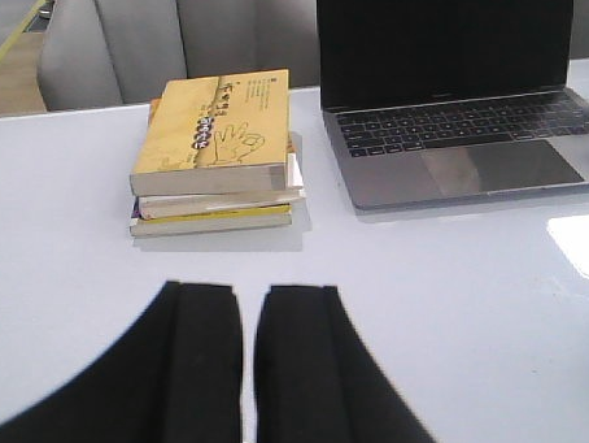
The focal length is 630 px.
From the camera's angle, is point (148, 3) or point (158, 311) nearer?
point (158, 311)

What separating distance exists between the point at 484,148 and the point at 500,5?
0.187 metres

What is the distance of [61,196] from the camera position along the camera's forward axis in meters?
0.665

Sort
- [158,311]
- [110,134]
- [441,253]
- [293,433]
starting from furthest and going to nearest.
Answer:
[110,134], [441,253], [158,311], [293,433]

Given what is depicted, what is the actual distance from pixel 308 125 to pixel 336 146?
78 millimetres

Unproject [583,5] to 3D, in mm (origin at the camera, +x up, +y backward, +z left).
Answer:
(348, -1047, -463)

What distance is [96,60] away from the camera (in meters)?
1.009

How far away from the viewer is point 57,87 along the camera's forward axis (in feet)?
3.114

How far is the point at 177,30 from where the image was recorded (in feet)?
3.525

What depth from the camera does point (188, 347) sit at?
9.6 centimetres

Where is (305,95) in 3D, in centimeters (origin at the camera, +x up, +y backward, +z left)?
(16.7, -83.9, -1.5)

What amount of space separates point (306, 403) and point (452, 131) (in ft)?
2.202

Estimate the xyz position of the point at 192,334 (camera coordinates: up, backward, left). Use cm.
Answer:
(-1.7, -9.9, 1.6)

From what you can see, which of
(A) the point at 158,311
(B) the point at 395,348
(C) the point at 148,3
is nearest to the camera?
(A) the point at 158,311

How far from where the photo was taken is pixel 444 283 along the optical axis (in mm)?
535

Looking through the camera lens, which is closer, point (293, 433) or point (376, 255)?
point (293, 433)

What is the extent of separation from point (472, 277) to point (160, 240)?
280mm

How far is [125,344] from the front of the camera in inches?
3.64

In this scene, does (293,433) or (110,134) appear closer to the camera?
(293,433)

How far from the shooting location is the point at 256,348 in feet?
0.342

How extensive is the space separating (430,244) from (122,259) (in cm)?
27.7

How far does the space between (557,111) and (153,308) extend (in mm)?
734

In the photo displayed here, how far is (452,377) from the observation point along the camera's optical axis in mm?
458
